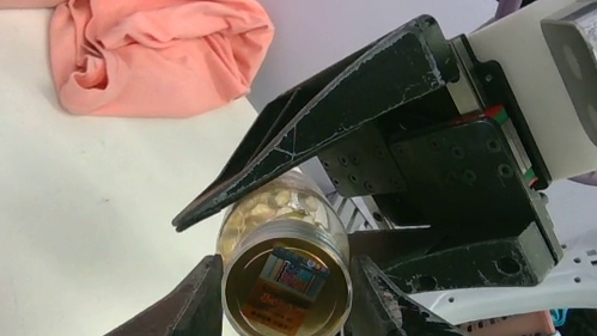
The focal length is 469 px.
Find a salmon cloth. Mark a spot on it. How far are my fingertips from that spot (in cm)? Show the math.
Where the fingertips would meet: at (287, 264), depth ≈ 14.9 cm
Salmon cloth: at (163, 30), depth ≈ 53.2 cm
Ahead = object depth - fingertip depth = 53.2 - 14.9 = 38.3 cm
Right of the fingertips ≈ -14.8 cm
Down from the fingertips ≈ -21.7 cm
Straight-line distance = √(ahead² + right² + down²) = √(38.3² + (-14.8)² + (-21.7)²) = 46.4 cm
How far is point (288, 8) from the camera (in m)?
0.663
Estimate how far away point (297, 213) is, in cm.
15.9
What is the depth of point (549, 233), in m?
0.162
